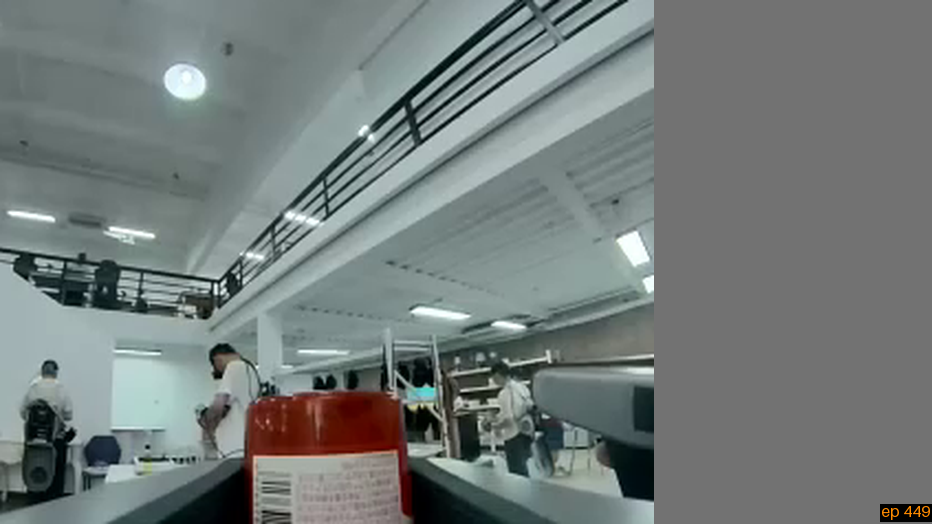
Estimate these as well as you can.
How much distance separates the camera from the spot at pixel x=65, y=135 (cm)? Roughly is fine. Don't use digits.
five hundred fifteen centimetres
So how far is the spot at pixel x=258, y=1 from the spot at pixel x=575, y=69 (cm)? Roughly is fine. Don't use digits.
four hundred four centimetres
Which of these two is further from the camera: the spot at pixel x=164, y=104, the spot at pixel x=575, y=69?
the spot at pixel x=164, y=104
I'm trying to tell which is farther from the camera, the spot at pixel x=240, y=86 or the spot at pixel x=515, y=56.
the spot at pixel x=240, y=86
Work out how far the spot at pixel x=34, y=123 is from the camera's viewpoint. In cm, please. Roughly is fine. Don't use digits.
four hundred seventy-three centimetres
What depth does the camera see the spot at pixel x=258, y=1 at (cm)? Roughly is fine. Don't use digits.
three hundred eighty-five centimetres
